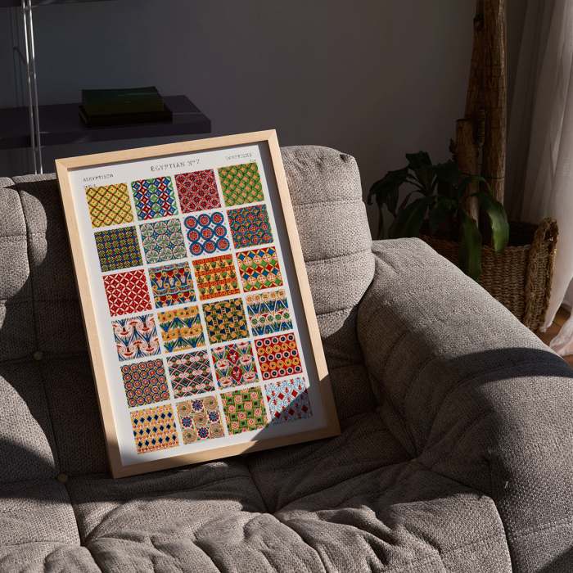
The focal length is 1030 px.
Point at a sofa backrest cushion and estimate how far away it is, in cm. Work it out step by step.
Position in the image: (333, 261)
Endpoints: (318, 148), (355, 413)
Size in the image = √((355 - 318)² + (413 - 148)²) = 268 px
True size ≈ 58.2 cm
Depth = focal length × true size / size in the image = 1030 × 58.2 / 268 = 223.7 cm
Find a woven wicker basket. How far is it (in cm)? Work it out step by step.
Position in the image: (515, 268)
Endpoints: (423, 226), (549, 285)
Size in the image = √((549 - 423)² + (285 - 226)²) = 139 px
True size ≈ 41.5 cm
Depth = focal length × true size / size in the image = 1030 × 41.5 / 139 = 307.5 cm
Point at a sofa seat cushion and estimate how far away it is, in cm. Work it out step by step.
Position in the image: (324, 462)
Endpoints: (257, 485), (394, 439)
Size in the image = √((394 - 257)² + (485 - 439)²) = 145 px
True size ≈ 29.1 cm
Depth = focal length × true size / size in the image = 1030 × 29.1 / 145 = 206.7 cm
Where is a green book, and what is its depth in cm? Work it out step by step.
Position in the image: (121, 101)
Endpoints: (82, 101), (162, 100)
Size in the image = √((162 - 82)² + (101 - 100)²) = 80 px
True size ≈ 23.0 cm
Depth = focal length × true size / size in the image = 1030 × 23.0 / 80 = 296.1 cm
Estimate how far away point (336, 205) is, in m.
2.22
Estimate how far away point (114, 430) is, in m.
2.05
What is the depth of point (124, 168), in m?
2.13
